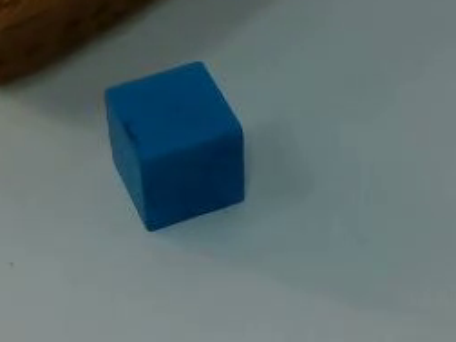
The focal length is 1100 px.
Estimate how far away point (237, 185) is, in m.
0.504
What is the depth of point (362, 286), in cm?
47.8
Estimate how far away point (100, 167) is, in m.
0.535
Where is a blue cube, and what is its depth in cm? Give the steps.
Position in the image: (176, 131)
Edge pixels: (154, 75), (201, 214)
Span in the image = √((201 − 154)² + (214 − 75)²) = 147 px
Physical span ≈ 6.7 cm
Depth = focal length × physical span / span in the image = 1100 × 6.7 / 147 = 50.1 cm
